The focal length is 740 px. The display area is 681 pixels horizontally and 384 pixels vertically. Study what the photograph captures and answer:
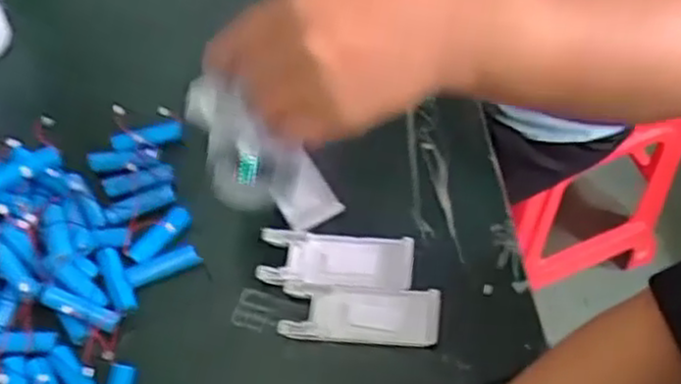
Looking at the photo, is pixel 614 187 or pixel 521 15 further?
pixel 614 187

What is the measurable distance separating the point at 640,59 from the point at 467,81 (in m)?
0.106

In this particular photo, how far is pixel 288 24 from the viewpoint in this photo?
0.369m

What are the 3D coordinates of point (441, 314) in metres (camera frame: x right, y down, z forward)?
(0.070, 0.085, 0.508)

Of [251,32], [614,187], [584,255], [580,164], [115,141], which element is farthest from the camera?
[614,187]

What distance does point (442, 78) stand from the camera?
395 mm

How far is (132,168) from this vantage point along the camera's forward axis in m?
0.566

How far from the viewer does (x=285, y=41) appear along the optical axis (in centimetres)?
37.2

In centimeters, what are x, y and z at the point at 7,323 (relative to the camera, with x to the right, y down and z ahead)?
(-22.1, 8.9, 51.3)

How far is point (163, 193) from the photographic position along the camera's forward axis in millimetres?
559

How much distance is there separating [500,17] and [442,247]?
198mm

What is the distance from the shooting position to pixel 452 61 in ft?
1.287

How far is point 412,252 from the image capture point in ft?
1.743

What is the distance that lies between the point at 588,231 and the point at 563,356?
1.037 metres

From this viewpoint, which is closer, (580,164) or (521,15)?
(521,15)

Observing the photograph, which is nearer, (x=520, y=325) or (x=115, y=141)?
(x=520, y=325)

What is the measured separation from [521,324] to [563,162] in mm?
344

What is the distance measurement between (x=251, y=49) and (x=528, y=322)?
0.267m

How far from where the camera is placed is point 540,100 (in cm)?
42.1

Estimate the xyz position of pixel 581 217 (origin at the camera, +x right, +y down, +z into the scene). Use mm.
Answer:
(457, 48, 1377)

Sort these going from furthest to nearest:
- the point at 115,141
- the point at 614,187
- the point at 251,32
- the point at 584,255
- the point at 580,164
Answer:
the point at 614,187 > the point at 584,255 > the point at 580,164 > the point at 115,141 > the point at 251,32

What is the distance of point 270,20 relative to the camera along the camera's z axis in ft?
1.213

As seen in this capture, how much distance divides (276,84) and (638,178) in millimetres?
1113
